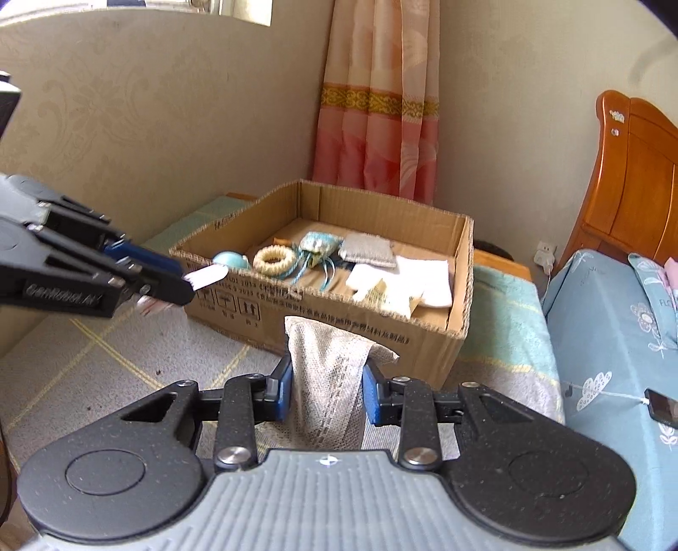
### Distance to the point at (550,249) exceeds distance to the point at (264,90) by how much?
around 50.4 cm

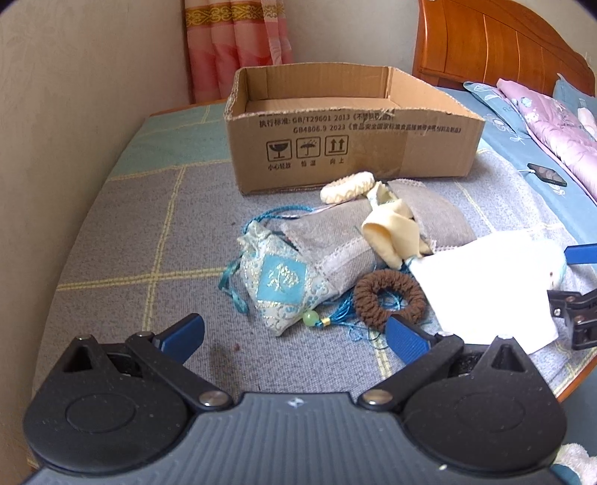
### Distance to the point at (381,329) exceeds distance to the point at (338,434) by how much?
around 10.6 cm

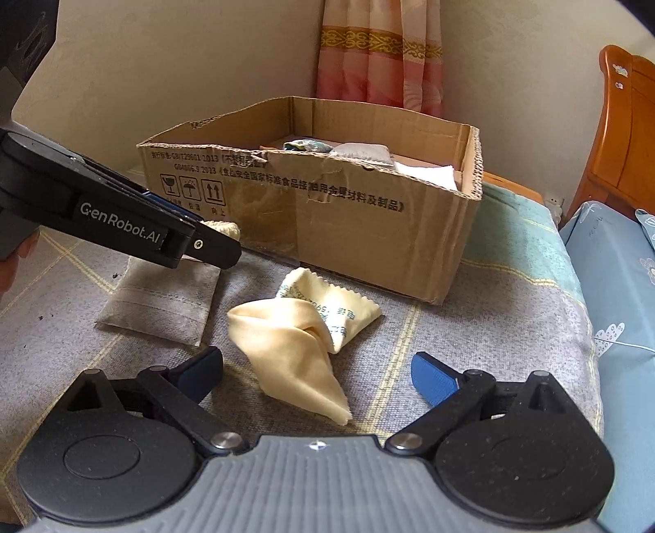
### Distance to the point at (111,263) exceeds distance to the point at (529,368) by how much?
around 6.5 cm

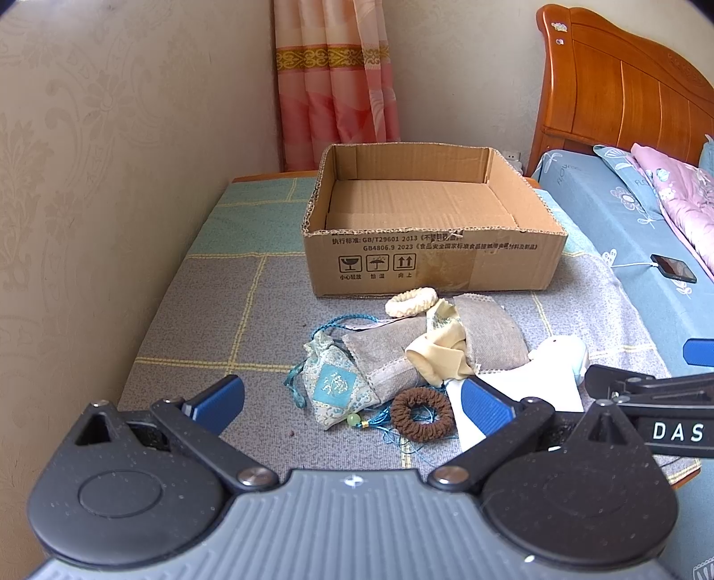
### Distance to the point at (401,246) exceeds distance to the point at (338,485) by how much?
around 22.2 cm

